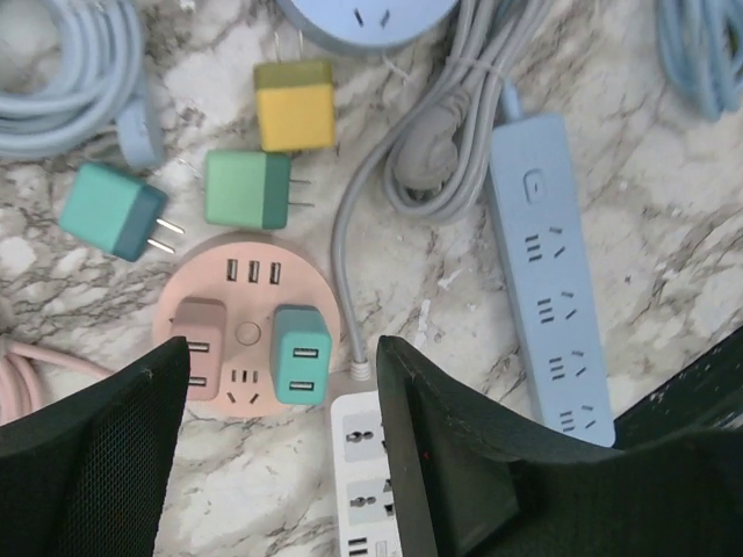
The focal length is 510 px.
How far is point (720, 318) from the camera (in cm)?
36.3
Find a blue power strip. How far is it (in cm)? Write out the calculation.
Position in the image: (554, 279)
Edges: (504, 273), (587, 260)
Apparent span = sqrt((587 - 504)^2 + (273 - 260)^2) = 84 px
Real span ≈ 4.9 cm
Distance from the camera = focal length * real span / apparent span = 510 * 4.9 / 84 = 29.8 cm
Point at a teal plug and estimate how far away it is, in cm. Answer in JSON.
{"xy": [301, 354], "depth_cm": 24.8}
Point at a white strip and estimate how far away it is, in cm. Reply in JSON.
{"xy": [366, 464], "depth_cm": 32.3}
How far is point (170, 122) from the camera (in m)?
0.283
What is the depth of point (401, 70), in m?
0.291
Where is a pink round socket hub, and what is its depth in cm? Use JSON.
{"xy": [247, 274], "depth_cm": 28.2}
